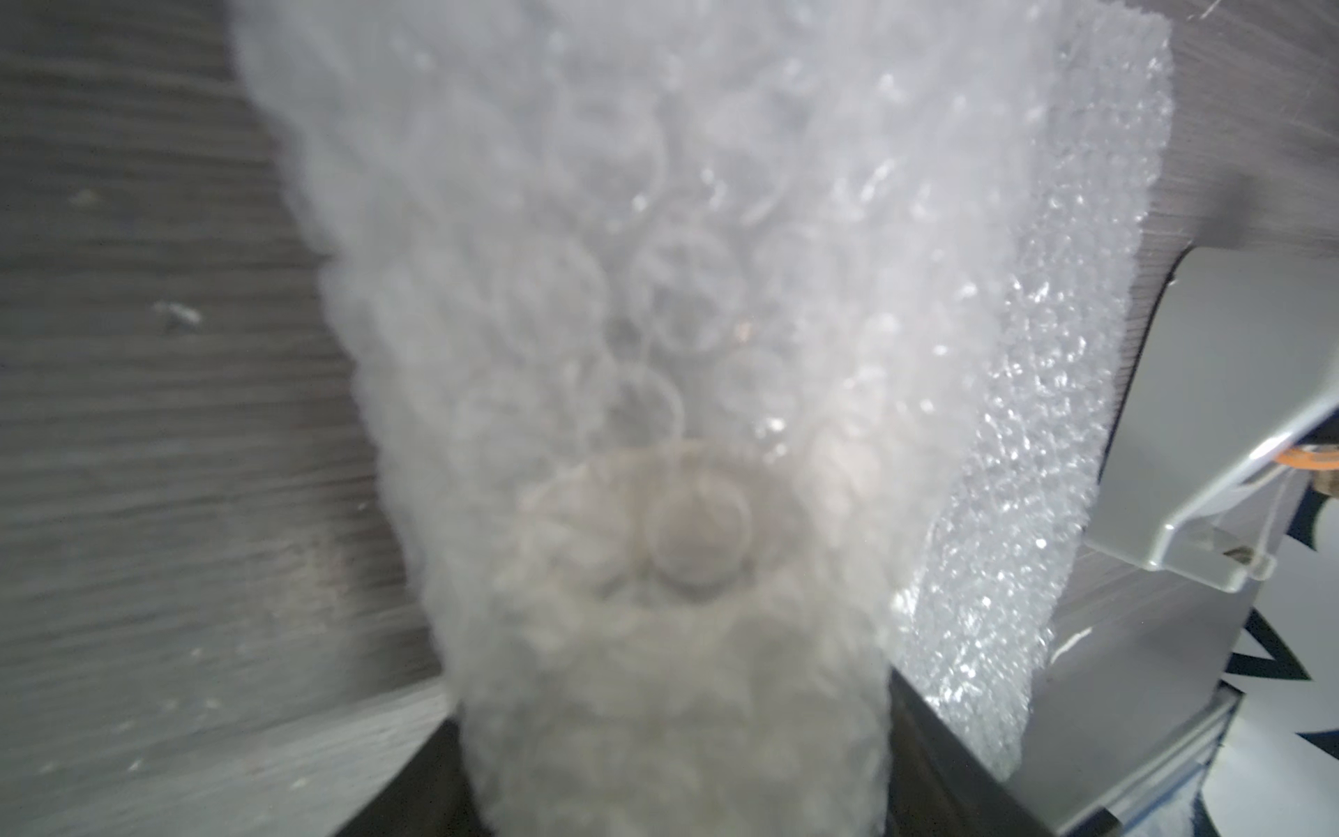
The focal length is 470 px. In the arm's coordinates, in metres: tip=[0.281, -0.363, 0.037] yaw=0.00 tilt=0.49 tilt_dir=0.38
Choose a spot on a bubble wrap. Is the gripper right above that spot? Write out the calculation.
Bubble wrap: pixel (1001, 547)
Going straight down, the gripper lands at: (639, 611)
Offset right in the image ≈ 0.130 m
Offset up in the image ≈ -0.014 m, ignoring height (the point only appears above the landing spot because of the viewpoint)
Image right, in the arm's axes = (cos(yaw), sin(yaw)) = (cos(0.00), sin(0.00)) = (1.000, 0.000)
Image up, in the arm's axes = (-sin(yaw), cos(yaw)) = (0.000, 1.000)
Move = offset right × image right + offset up × image up = 0.130 × (1.000, 0.000) + (-0.014) × (0.000, 1.000) = (0.130, -0.014) m
New position = tip + move = (0.281, -0.363) + (0.130, -0.014) = (0.411, -0.377) m
Distance to move = √(0.130² + (-0.014)²) = 0.131 m
Lined up (within 0.02 m)? 0.131 ≥ 0.02, so no
